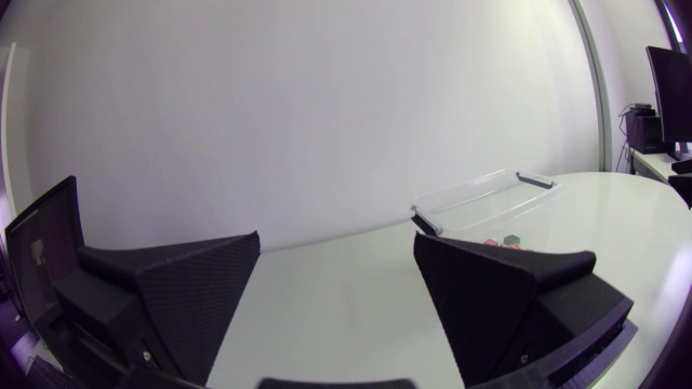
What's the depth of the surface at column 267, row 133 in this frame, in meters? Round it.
0.73 m

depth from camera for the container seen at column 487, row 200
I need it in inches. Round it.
30 in

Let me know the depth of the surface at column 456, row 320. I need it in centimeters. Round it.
6 cm

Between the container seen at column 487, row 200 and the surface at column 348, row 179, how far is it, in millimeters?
504 mm

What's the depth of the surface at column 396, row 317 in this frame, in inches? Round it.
15 in

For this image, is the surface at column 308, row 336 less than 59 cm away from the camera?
yes

